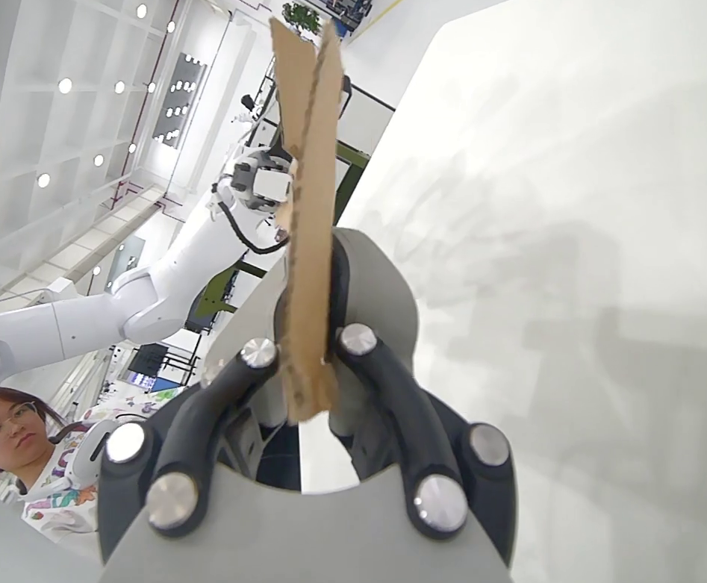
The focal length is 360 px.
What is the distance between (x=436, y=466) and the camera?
67mm

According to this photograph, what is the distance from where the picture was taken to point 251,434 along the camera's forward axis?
0.258 feet

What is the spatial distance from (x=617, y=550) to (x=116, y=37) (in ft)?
21.133

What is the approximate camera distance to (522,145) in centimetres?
28.1

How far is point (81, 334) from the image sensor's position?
1.650ft

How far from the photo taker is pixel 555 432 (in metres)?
0.197

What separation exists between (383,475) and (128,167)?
7142 mm

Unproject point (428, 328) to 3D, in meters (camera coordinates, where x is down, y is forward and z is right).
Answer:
(0.030, 0.329, 0.066)

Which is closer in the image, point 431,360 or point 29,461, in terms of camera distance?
point 431,360

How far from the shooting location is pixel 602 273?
0.643ft

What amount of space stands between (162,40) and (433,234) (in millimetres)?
6578

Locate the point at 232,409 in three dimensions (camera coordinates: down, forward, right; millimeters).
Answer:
(23, 73, -25)

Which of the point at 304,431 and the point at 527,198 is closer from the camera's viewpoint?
the point at 527,198

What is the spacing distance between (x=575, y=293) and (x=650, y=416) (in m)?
0.073

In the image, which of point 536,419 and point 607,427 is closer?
point 607,427

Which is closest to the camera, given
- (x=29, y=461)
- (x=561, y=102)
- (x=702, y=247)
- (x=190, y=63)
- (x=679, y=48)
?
(x=702, y=247)

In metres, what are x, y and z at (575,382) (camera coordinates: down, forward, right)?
(0.047, 0.194, 0.116)

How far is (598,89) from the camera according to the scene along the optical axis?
0.739ft

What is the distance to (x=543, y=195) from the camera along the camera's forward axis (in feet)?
0.817

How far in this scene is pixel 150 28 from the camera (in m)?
4.581

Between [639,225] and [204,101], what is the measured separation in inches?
251.57

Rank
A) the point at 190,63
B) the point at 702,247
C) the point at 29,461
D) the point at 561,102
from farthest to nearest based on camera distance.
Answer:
the point at 190,63, the point at 29,461, the point at 561,102, the point at 702,247

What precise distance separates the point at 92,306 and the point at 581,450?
0.614 metres
